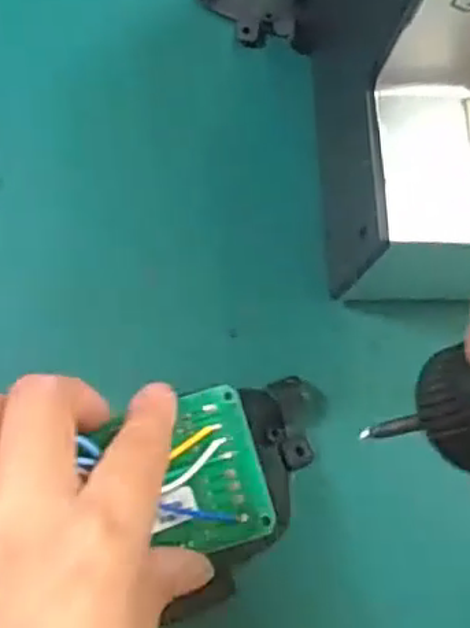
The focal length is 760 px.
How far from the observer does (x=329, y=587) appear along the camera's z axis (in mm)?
286

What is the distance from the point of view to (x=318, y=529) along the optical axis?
28.9 cm

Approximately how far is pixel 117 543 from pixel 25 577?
23mm

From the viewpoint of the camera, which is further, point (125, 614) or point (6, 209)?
point (6, 209)

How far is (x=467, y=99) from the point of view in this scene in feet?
0.79

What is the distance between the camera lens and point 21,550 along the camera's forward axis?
193 millimetres

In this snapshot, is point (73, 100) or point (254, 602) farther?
point (73, 100)

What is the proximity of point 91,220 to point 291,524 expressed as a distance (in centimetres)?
14.3

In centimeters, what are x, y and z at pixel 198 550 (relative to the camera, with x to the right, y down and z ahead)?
(-1.3, 7.5, 25.8)

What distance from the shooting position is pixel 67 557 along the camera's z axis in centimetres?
19.1

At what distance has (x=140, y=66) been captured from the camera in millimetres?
336

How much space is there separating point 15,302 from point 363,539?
15.7cm

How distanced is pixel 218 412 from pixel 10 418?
2.93 inches

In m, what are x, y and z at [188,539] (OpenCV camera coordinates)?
(-0.016, 0.072, 0.258)

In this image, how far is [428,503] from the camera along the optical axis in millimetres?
291

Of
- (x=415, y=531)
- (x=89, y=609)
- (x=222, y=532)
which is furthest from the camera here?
(x=415, y=531)

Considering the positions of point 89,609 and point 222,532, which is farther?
point 222,532

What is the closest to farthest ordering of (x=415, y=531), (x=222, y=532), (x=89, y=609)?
(x=89, y=609), (x=222, y=532), (x=415, y=531)

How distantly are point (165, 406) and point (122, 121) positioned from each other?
0.14m

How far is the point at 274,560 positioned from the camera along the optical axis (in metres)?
0.28

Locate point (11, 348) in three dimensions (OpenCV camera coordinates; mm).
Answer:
(-87, 13, 294)

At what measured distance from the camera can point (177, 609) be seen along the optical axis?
0.887ft

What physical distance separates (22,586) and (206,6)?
25.8 centimetres
